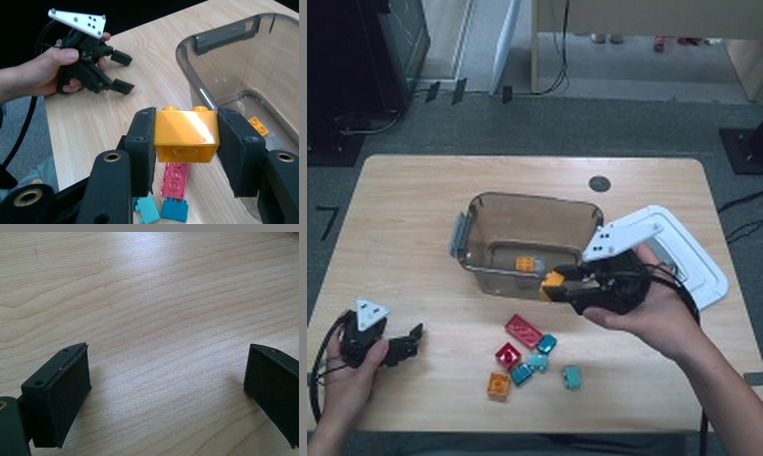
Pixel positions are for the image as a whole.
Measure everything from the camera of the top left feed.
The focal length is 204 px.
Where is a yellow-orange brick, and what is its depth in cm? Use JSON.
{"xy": [187, 133], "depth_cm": 9.4}
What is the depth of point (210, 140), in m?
0.092
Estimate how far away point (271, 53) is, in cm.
29.7
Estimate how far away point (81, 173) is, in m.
0.305
